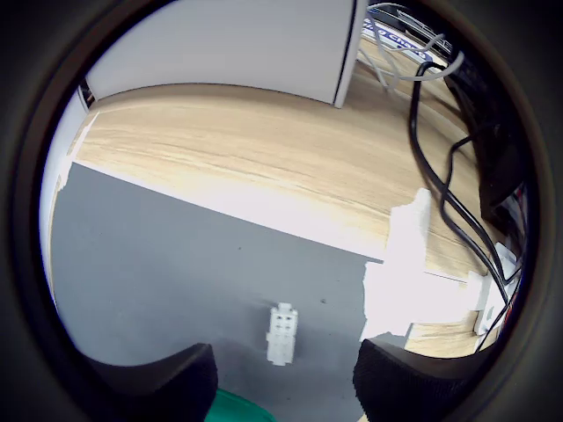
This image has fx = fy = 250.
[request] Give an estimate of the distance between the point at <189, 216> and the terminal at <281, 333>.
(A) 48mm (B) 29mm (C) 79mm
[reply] (C)
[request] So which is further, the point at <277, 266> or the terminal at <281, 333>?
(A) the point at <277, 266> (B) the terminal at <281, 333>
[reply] (A)
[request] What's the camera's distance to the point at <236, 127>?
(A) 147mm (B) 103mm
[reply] (A)
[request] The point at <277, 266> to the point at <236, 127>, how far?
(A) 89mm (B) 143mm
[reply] (A)
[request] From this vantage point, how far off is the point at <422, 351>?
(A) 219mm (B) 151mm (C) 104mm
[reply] (C)
